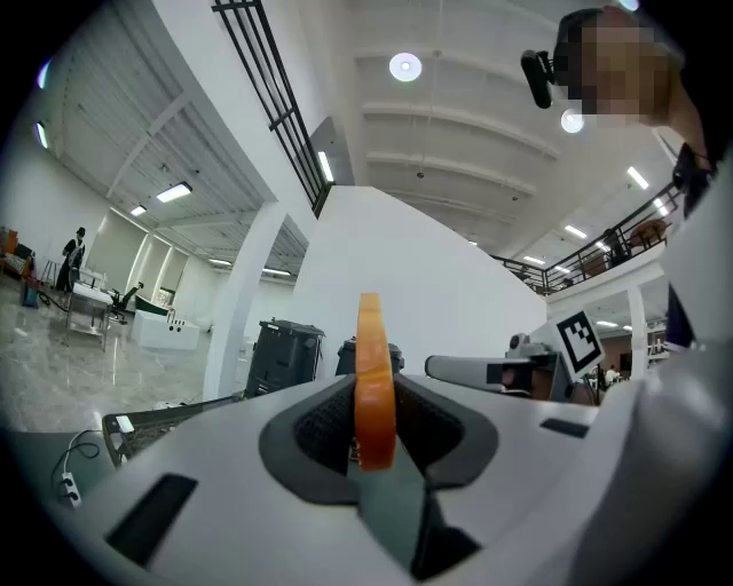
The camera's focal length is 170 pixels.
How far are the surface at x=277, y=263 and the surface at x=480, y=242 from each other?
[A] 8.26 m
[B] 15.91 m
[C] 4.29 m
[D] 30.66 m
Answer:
[A] 8.26 m
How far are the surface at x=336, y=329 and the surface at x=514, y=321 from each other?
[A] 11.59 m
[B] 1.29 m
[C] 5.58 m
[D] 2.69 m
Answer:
[D] 2.69 m
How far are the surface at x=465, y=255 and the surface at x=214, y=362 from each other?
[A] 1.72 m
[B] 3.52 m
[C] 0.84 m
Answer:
[B] 3.52 m
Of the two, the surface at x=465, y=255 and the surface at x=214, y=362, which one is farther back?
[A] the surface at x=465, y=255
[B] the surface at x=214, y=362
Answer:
[A] the surface at x=465, y=255
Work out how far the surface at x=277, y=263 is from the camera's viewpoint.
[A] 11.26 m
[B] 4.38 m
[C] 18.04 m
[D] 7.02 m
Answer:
[B] 4.38 m
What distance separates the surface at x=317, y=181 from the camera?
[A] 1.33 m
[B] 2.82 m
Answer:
[B] 2.82 m
